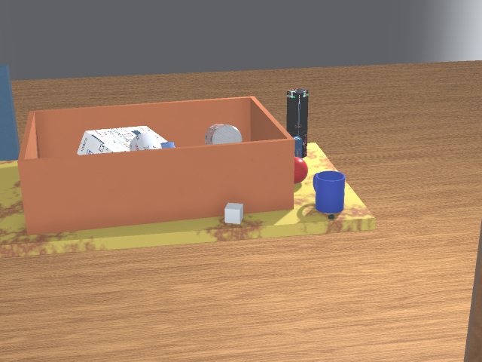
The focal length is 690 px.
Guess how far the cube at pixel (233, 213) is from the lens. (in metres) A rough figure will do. 1.5
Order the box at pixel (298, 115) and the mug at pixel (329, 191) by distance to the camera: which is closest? mug
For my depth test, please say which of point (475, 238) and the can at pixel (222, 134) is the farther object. point (475, 238)
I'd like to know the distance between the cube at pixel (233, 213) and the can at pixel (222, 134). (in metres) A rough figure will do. 0.2
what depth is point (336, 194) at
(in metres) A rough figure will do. 1.6
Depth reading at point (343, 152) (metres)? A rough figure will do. 4.2
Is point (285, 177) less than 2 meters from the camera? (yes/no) Yes.
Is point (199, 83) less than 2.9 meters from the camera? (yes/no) No.
